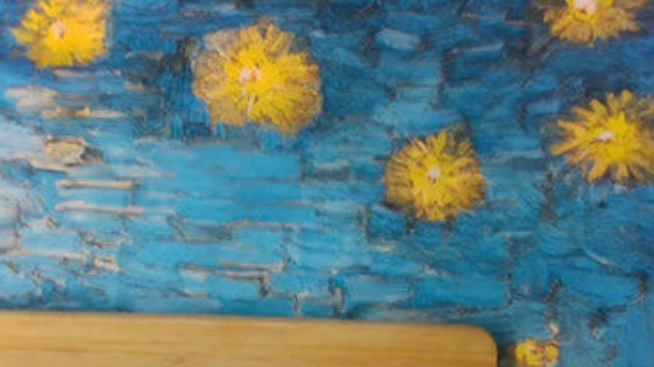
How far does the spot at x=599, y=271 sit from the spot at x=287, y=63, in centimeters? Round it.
20
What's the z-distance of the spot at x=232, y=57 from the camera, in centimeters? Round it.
43
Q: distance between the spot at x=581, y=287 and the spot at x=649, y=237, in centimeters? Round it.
4
